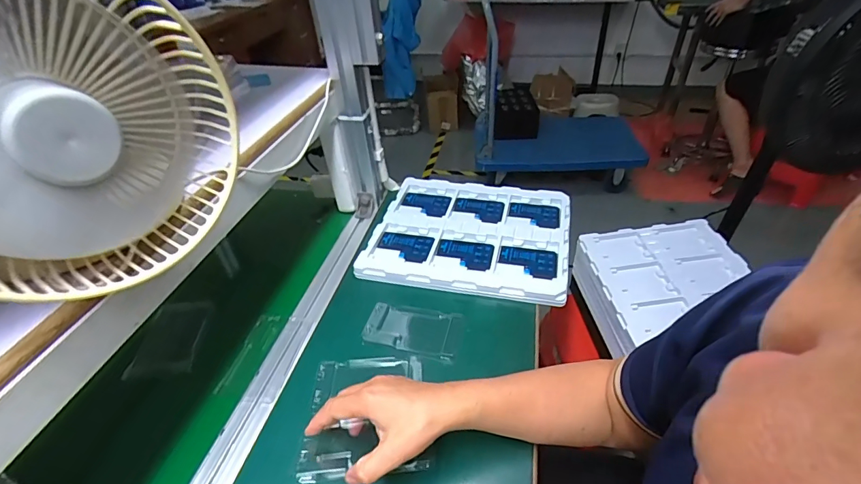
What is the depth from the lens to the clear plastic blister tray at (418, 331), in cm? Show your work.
Edges: (366, 321), (461, 338)
True span across the view ≈ 13.1 cm
Apparent span = √((461 - 366)² + (338 - 321)²) = 97 px
Focal length ≈ 420 px
Distance from the camera = focal length · true span / apparent span = 420 · 13.1 / 97 = 56.7 cm
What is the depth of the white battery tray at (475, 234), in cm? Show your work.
Edges: (358, 254), (569, 284)
True span across the view ≈ 35.9 cm
Apparent span = √((569 - 358)² + (284 - 254)²) = 213 px
Distance from the camera = focal length · true span / apparent span = 420 · 35.9 / 213 = 70.8 cm
